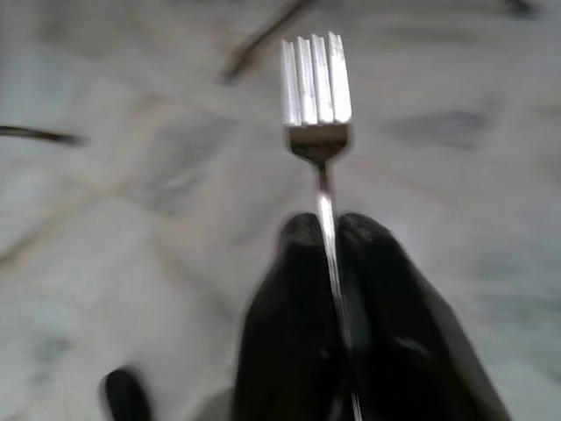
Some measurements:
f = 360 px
Q: Estimate the extra distance from the camera to the spot at pixel 144,154 compared with the spot at pixel 321,229.
A: 0.736 m
Q: Where along the depth axis is the fork seen at 316,82, counting from the camera?
A: 0.117 m
Q: Tell me the distance between the camera and the spot at pixel 395,103.
A: 0.789 m
Q: dist the fork seen at 316,82 to the spot at pixel 465,155?
A: 0.769 m
Q: Please give distance of the spot at pixel 68,312 from the spot at pixel 174,174.
A: 0.382 m
Q: I'm checking: the spot at pixel 465,155 further than 0.5 m from the camera? Reply YES or NO.
A: YES
